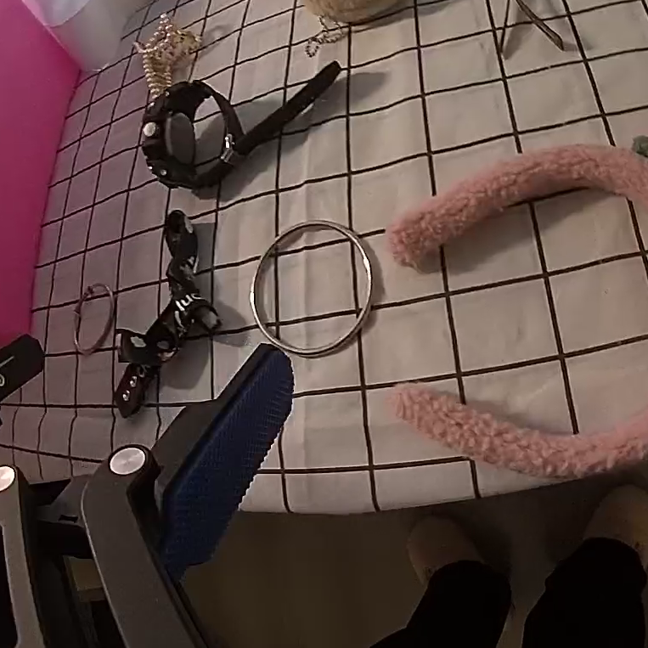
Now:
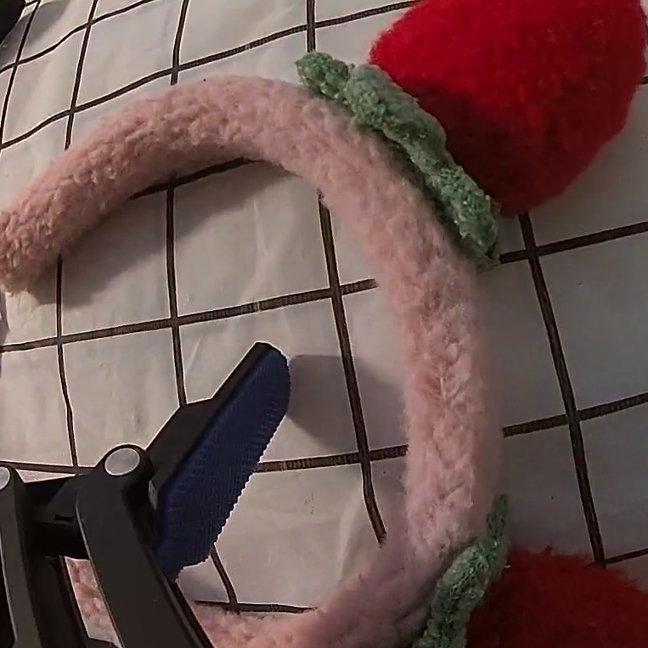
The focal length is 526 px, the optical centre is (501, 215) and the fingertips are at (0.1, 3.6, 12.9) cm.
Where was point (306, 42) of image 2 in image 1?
[603, 123]
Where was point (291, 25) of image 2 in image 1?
[590, 113]
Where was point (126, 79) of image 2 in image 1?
[475, 136]
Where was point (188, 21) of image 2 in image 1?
[514, 103]
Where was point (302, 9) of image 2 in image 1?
[594, 104]
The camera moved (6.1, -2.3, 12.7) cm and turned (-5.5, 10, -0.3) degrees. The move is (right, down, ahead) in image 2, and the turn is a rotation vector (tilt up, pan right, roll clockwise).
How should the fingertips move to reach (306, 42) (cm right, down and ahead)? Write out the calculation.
In image 1: (603, 123)
Lens distortion: too large to triangulate
Estimated depth ≈ 13.6 cm
Right of the camera ≈ -5.5 cm
Down from the camera ≈ -4.9 cm
From the fingertips = (right, down, depth) − fingertips = (-5.5, -4.9, 13.6) − (0.1, 3.6, 12.9) = (-5.6, -8.5, 0.7) cm
Between the fingers? no
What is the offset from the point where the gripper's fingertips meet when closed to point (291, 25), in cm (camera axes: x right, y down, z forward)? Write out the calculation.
In image 1: (590, 113)
Lens distortion: too large to triangulate
Estimated depth ≈ 13.8 cm
Right of the camera ≈ -6.1 cm
Down from the camera ≈ -5.6 cm
From the fingertips = (right, down, depth) − fingertips = (-6.1, -5.6, 13.8) − (0.1, 3.6, 12.9) = (-6.2, -9.2, 0.9) cm
Between the fingers? no
